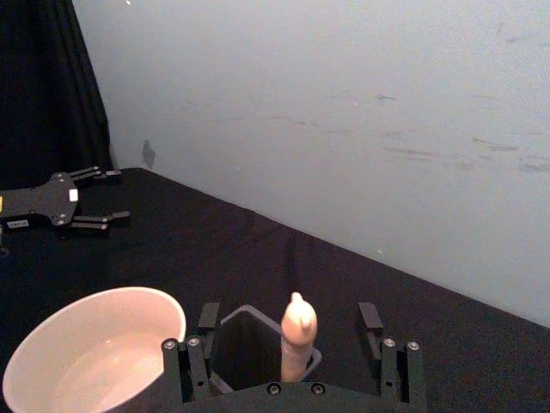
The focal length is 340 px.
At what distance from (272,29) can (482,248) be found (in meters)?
0.385

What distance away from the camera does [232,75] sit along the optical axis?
21.65 inches

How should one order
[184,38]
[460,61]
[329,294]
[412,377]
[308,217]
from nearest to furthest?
[412,377] → [460,61] → [329,294] → [308,217] → [184,38]

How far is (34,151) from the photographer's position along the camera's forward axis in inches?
35.50

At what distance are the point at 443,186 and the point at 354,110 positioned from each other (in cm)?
14.0

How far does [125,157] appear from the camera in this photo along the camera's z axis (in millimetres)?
957

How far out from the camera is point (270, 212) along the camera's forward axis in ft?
1.982

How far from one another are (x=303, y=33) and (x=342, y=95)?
0.095 m

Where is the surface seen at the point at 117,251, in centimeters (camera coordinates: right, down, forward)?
(-24.4, 7.0, 52.8)

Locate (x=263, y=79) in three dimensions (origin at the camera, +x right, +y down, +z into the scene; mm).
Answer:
(-15, -192, 509)

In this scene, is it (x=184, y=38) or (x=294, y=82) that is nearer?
(x=294, y=82)

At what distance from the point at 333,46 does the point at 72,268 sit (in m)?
0.477

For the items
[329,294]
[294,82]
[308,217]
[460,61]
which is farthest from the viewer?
[308,217]

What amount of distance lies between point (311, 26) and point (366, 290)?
337mm

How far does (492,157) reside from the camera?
33.9 cm

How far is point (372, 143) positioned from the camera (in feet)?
1.393

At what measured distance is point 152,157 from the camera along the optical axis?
843 millimetres

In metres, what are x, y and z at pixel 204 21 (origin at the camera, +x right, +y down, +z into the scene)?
(-0.111, -0.304, 0.549)

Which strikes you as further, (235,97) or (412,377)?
(235,97)

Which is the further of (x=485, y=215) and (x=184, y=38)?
(x=184, y=38)

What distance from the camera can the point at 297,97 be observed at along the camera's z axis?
1.569 ft

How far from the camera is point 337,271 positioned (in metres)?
0.451

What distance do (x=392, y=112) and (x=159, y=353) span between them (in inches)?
14.14
